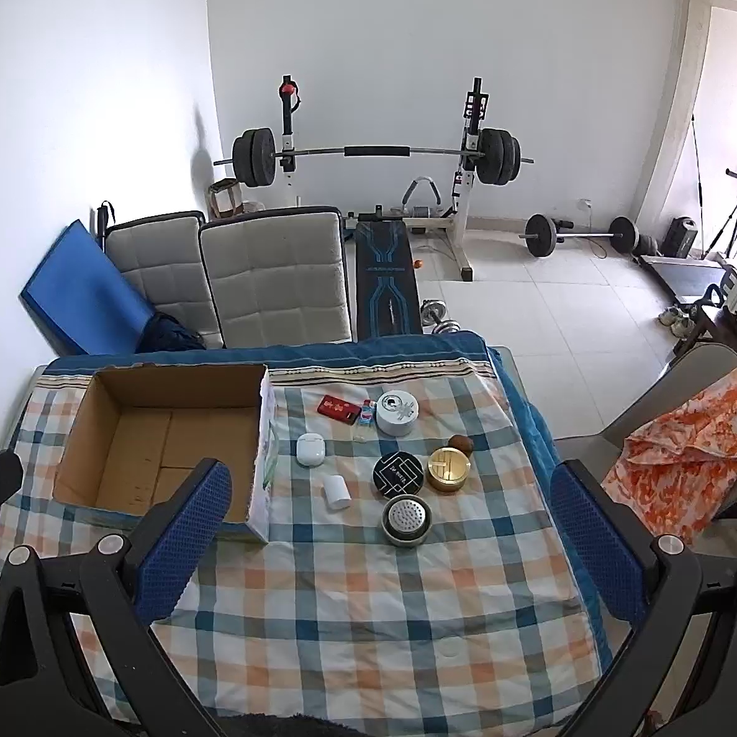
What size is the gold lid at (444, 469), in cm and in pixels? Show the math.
Actual span ≈ 6.5 cm
Edges: (427, 469), (470, 469)
Span in pixels = 470 - 427 = 43 px
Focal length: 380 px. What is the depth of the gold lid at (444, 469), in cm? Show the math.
Distance from the camera = focal length · actual span / span in pixels = 380 · 6.5 / 43 = 57.4 cm
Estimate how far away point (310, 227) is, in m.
0.942
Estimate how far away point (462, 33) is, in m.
1.534
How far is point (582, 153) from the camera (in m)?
2.116
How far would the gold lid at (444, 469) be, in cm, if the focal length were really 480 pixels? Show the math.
Distance from the camera = focal length · actual span / span in pixels = 480 · 6.5 / 43 = 72.6 cm
